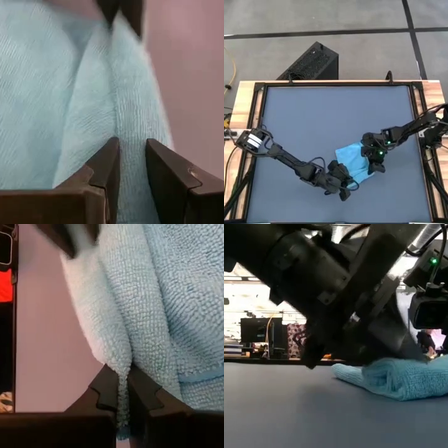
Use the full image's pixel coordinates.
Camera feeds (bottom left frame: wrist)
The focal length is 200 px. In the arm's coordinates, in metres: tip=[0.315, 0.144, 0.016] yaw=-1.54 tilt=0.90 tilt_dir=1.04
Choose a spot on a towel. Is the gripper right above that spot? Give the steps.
Towel: pixel (116, 351)
Going straight down, the gripper lands at: (137, 369)
Gap right in the picture ≈ 0.009 m, after correcting for the viewing angle (in raw pixels, the point is left of the landing spot)
Gap up in the picture ≈ 0.011 m
Picture right, in the arm's axes = (cos(yaw), sin(yaw)) = (cos(-1.54), sin(-1.54)) = (0.031, -1.000)
Picture up, in the arm's axes = (-sin(yaw), cos(yaw)) = (1.000, 0.031)
Move = gap right × picture right + gap up × picture up = 0.009 × (0.031, -1.000) + 0.011 × (1.000, 0.031) = (0.011, -0.009) m
Goal = tip + move = (0.315, 0.144) + (0.011, -0.009) = (0.326, 0.135) m
Distance to move = √(0.011² + (-0.009)²) = 0.014 m
Lined up (within 0.02 m)? 0.014 < 0.02, so yes
